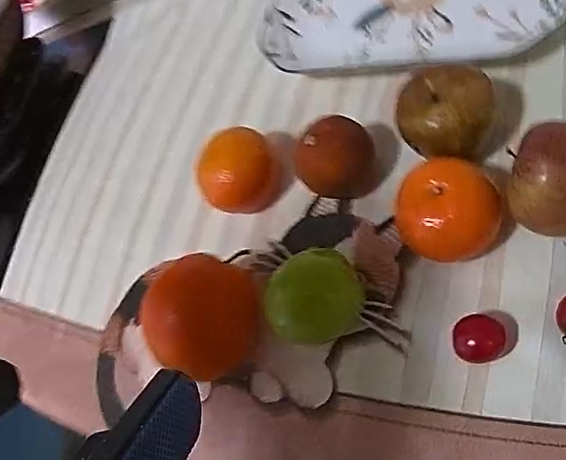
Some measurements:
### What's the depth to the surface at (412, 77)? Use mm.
332 millimetres.

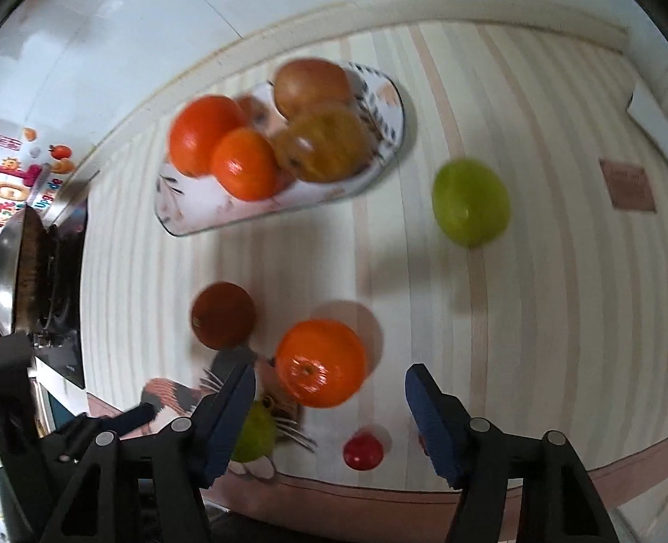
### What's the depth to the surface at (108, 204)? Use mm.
383 millimetres.

